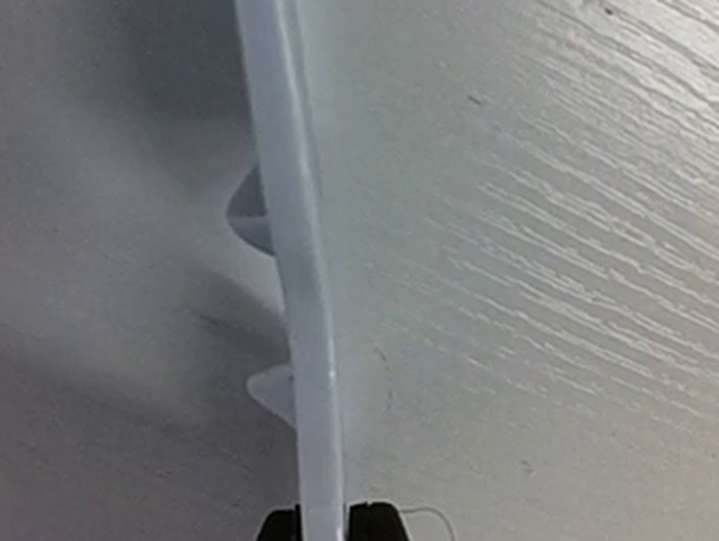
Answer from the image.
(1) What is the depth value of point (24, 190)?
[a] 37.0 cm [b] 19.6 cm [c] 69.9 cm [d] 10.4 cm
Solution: d
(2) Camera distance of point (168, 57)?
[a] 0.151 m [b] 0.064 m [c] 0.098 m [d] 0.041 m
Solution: c
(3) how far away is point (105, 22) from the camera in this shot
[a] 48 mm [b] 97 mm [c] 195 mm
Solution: b
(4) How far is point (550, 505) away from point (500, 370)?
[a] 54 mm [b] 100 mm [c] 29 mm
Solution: c
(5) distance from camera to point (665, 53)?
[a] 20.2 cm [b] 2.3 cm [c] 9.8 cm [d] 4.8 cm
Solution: c
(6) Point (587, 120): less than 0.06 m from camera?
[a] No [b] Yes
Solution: a
